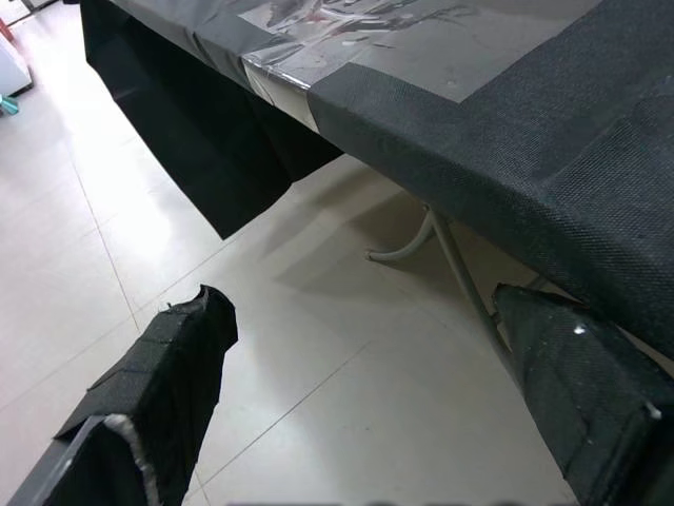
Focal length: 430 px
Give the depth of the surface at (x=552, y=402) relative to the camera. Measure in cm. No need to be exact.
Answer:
About 8 centimetres from the camera.
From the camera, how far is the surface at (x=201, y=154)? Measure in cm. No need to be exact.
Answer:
Estimated at 81 centimetres.
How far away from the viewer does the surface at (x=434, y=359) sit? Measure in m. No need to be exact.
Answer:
About 0.81 metres from the camera.
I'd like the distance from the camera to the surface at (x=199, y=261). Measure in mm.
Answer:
1183 millimetres from the camera.
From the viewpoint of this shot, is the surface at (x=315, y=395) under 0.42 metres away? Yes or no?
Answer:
No.
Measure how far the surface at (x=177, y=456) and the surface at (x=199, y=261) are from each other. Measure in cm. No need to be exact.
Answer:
Around 117 centimetres, point to point.
